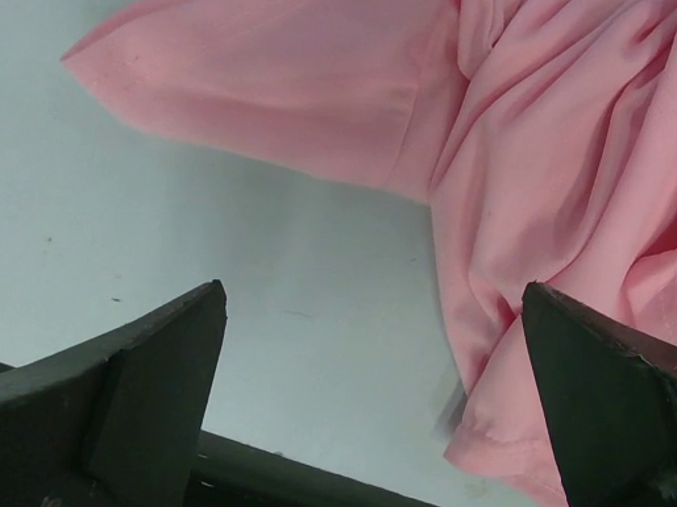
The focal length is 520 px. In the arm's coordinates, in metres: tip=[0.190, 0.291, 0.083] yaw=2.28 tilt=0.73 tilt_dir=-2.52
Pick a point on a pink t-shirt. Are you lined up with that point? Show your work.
Pink t-shirt: at (582, 128)
Spot straight below the gripper: (362, 250)
Offset right in the image ≈ 0.073 m
Offset up in the image ≈ 0.048 m
Image right, in the arm's axes = (cos(yaw), sin(yaw)) = (cos(2.28), sin(2.28)) = (-0.651, 0.759)
Image up, in the arm's axes = (-sin(yaw), cos(yaw)) = (-0.759, -0.651)
Move = offset right × image right + offset up × image up = 0.073 × (-0.651, 0.759) + 0.048 × (-0.759, -0.651) = (-0.084, 0.024) m
Target = tip + move = (0.190, 0.291) + (-0.084, 0.024) = (0.106, 0.315) m
Length of the move = √((-0.084)² + 0.024²) = 0.087 m
Lined up (within 0.02 m)? 0.087 ≥ 0.02, so no
